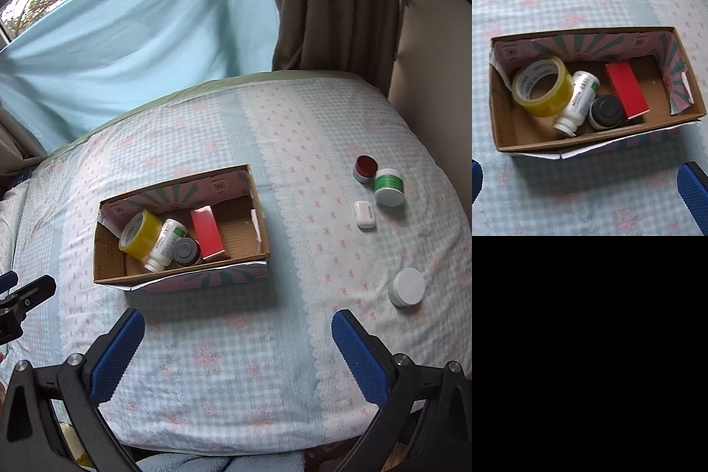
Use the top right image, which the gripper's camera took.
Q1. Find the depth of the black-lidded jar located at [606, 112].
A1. 36.6 centimeters.

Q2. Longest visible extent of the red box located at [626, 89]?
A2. 10.5 centimeters.

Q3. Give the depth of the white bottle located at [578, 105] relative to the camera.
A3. 36.5 centimeters.

